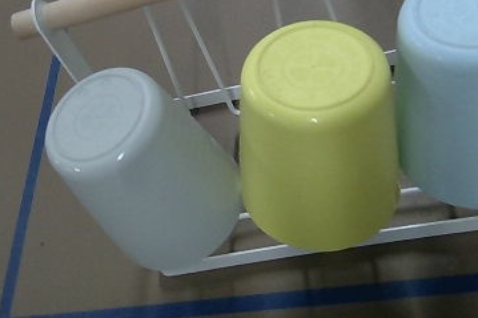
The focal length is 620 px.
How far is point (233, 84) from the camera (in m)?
0.457
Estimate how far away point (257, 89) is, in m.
0.240
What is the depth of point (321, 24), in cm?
25.3
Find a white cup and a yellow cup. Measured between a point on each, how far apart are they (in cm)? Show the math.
White cup: at (156, 180), depth ≈ 25.6 cm
Yellow cup: at (318, 139), depth ≈ 23.5 cm
Gap across the image ≈ 6.5 cm
Depth gap = 25.6 - 23.5 = 2.1 cm
Total distance = √(gap across the image² + depth gap²) = √(6.5² + 2.1²) = 6.8 cm
